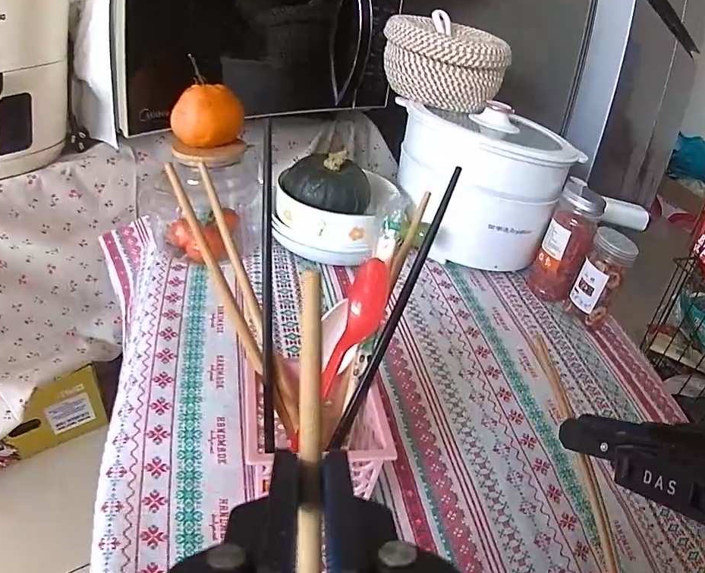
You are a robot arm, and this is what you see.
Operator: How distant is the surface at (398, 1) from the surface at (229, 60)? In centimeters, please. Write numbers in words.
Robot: Thirty-one centimetres
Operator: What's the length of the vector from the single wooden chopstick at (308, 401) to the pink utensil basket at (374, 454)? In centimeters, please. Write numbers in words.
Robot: Eleven centimetres
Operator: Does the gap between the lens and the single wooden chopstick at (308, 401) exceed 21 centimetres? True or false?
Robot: False
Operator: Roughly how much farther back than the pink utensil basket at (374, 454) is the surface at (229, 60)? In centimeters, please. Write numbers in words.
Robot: Thirty-two centimetres
